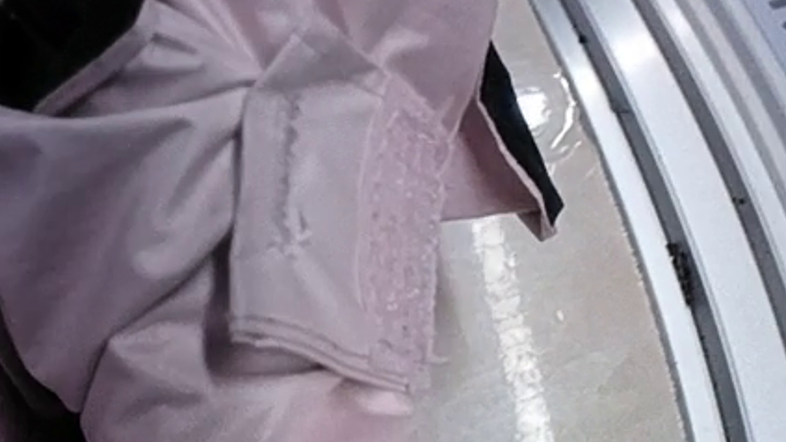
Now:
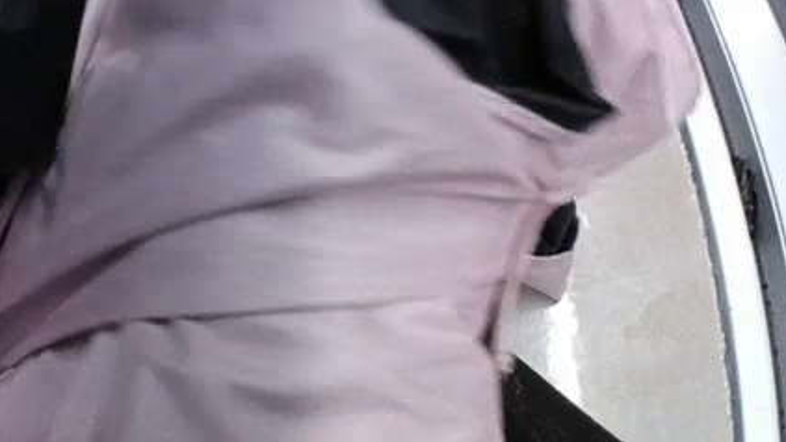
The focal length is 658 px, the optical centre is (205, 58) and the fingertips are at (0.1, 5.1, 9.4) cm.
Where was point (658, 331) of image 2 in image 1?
[623, 387]
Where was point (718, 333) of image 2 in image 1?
[668, 381]
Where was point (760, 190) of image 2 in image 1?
[691, 265]
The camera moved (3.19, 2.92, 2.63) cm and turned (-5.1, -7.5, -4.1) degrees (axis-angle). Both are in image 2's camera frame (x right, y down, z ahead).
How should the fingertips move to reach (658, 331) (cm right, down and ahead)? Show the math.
Same point in image 1: (623, 387)
Lens distortion: too large to triangulate
Estimated depth: about 9.7 cm
Right of the camera: about 8.6 cm
Down from the camera: about 5.2 cm
From the fingertips = (right, down, depth) - fingertips = (8.6, 5.2, 9.7) - (0.1, 5.1, 9.4) = (8.5, 0.1, 0.3) cm
Between the fingers? no
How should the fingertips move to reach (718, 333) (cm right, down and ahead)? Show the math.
Same point in image 1: (668, 381)
Lens distortion: too large to triangulate
Estimated depth: about 9.2 cm
Right of the camera: about 10.0 cm
Down from the camera: about 5.3 cm
From the fingertips = (right, down, depth) - fingertips = (10.0, 5.3, 9.2) - (0.1, 5.1, 9.4) = (9.9, 0.2, -0.2) cm
Between the fingers? no
